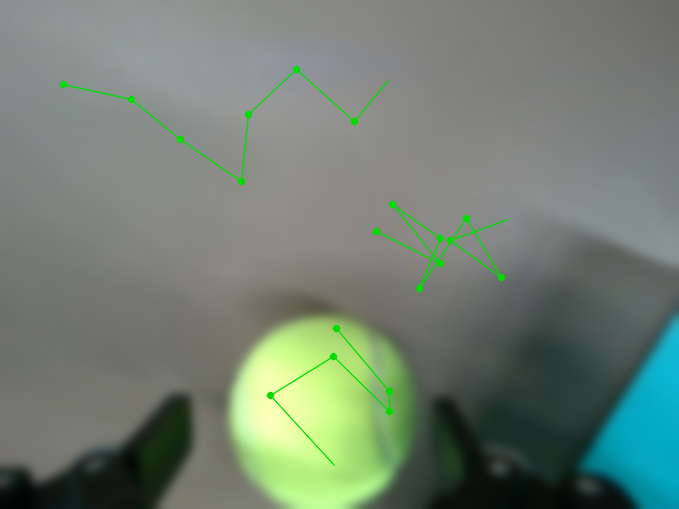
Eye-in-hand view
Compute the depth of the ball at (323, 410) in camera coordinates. approx. 12.6 cm
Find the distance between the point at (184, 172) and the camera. approx. 16.7 cm
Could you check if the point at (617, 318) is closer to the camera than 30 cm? yes
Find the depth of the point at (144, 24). approx. 15.8 cm
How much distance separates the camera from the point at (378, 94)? approx. 16.0 cm
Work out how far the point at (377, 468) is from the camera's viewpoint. approx. 12.9 cm
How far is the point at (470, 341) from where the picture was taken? approx. 17.7 cm
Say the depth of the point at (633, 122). approx. 16.0 cm
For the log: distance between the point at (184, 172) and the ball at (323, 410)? approx. 10.9 cm
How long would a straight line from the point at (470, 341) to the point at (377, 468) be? approx. 7.2 cm
